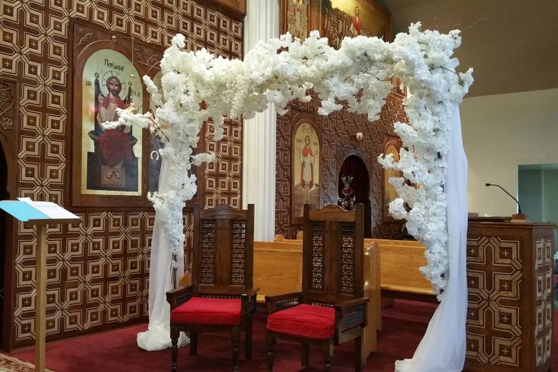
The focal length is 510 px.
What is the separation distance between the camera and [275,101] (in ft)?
14.2

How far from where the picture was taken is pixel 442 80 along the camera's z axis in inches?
148

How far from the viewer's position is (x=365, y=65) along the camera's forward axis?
409 cm

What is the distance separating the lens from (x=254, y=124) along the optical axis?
24.5 feet

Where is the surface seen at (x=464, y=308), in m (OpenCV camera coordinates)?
(1.42, 0.93, 3.91)

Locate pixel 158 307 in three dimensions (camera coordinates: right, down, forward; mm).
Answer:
(-1148, 1154, 4883)

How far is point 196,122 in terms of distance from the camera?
15.7 ft

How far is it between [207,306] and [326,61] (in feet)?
7.17

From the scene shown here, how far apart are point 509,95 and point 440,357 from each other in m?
10.4

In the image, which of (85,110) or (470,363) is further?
(85,110)

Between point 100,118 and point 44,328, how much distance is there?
9.32 feet

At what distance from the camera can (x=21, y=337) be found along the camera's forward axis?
4832 millimetres

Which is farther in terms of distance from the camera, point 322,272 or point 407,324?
point 407,324

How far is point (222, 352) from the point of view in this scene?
470 cm

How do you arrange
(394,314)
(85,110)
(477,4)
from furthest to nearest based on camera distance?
1. (477,4)
2. (394,314)
3. (85,110)

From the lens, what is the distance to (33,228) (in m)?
4.95

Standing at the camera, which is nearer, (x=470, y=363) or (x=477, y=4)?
(x=470, y=363)

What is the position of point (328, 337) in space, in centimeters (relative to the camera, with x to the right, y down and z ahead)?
(35, 108, 365)

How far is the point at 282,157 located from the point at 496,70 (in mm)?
6515

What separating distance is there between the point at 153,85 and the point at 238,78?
2.75 ft

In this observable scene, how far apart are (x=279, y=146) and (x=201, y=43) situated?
2.27 meters

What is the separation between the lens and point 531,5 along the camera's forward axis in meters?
10.3

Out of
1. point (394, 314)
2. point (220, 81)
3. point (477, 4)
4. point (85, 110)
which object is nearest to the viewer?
point (220, 81)
